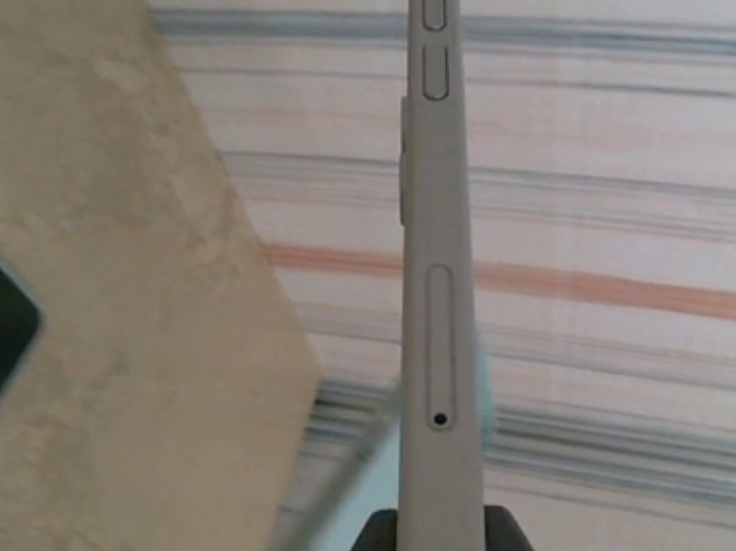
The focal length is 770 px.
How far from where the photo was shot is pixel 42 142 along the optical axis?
1.494 ft

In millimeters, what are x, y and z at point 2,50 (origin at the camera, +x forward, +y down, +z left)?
(421, -120, 194)

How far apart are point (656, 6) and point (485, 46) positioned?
0.107m

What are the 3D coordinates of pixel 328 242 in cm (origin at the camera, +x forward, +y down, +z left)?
(71.4, -3.1, 3.5)

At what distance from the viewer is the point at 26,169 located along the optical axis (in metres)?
0.446

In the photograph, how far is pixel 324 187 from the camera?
0.648 meters

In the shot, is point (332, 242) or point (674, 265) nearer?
point (674, 265)

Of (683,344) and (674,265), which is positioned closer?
(674,265)

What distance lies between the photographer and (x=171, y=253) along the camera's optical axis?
600 mm

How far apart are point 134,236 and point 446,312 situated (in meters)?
0.496

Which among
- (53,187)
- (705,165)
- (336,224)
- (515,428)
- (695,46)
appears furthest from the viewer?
(515,428)

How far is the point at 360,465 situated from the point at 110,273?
350 millimetres

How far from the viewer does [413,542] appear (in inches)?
2.86

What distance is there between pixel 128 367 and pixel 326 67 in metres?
0.257

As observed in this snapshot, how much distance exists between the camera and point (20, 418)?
46.6cm

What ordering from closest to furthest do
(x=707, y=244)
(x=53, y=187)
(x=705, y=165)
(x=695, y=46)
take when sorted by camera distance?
(x=695, y=46), (x=53, y=187), (x=705, y=165), (x=707, y=244)

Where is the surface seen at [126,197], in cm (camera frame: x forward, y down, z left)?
(53.8, -5.4, 16.5)

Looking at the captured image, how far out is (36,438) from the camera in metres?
0.480

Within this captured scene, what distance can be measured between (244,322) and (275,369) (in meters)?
0.101

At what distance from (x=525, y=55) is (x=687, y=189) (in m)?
0.161

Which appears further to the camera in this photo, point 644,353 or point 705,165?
point 644,353

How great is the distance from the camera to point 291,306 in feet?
2.721

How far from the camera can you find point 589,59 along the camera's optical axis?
0.472 m
